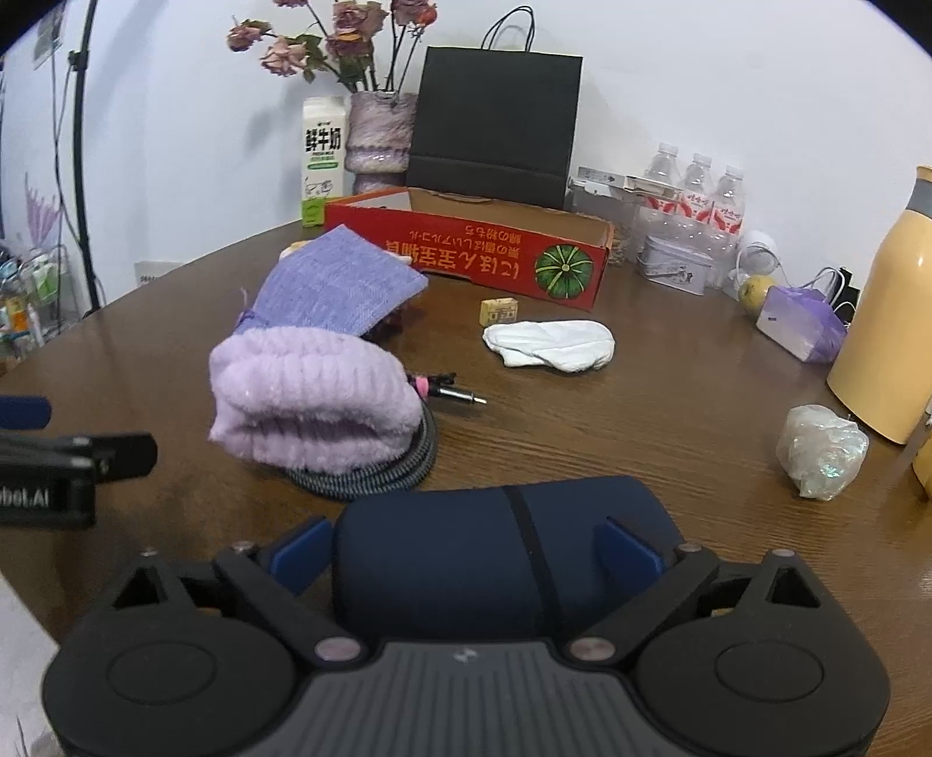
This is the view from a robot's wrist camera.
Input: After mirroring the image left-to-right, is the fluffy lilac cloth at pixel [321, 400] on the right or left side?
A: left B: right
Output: B
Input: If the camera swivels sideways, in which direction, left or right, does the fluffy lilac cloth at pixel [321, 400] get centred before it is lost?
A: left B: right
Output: A
